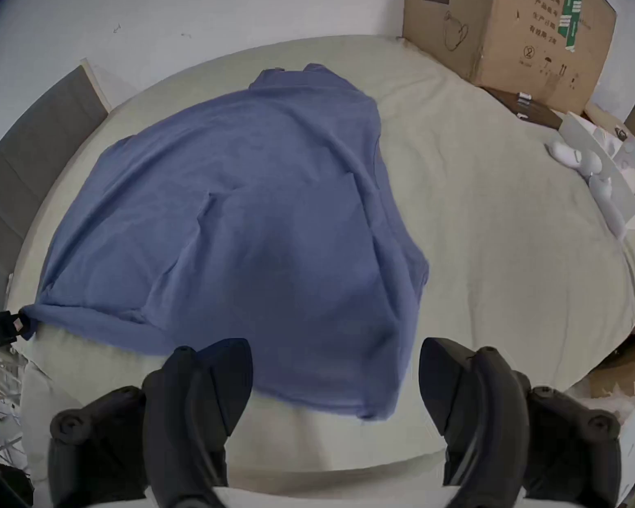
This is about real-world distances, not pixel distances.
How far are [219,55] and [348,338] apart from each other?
115.8cm

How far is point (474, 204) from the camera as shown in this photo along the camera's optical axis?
8.21 inches

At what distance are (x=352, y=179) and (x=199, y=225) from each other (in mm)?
171

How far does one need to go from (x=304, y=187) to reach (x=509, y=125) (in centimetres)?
40.2

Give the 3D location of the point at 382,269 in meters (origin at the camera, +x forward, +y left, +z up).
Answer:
(0.184, -0.053, -0.013)

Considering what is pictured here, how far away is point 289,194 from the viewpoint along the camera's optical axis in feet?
0.770

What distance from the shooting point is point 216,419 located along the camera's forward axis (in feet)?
0.220

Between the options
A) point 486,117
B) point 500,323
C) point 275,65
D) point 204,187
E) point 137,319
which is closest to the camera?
point 500,323

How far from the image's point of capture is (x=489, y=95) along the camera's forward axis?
34.4cm

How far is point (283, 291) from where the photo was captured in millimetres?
186

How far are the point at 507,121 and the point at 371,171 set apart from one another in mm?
340

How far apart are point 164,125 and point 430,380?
60.5 centimetres

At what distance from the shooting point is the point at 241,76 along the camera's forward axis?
464 millimetres

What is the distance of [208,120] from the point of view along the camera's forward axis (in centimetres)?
35.4

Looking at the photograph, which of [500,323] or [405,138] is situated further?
[405,138]

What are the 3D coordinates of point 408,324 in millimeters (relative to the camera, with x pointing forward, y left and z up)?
(160, -67, -54)

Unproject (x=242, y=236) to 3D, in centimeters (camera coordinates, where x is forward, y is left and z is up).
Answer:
(21.7, 7.2, 1.6)

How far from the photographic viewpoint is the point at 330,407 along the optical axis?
0.141 meters

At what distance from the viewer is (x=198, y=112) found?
385 millimetres

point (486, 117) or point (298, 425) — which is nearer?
point (298, 425)

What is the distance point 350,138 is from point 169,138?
0.346m

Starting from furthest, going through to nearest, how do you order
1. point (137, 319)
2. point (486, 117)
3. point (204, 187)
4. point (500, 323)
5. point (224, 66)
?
1. point (224, 66)
2. point (486, 117)
3. point (204, 187)
4. point (137, 319)
5. point (500, 323)
